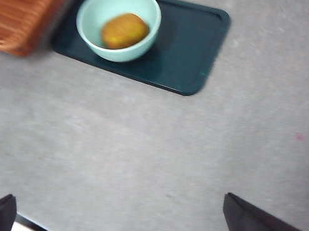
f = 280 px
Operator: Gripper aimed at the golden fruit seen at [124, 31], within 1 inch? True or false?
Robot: False
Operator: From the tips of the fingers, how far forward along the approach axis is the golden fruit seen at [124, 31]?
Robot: About 332 millimeters
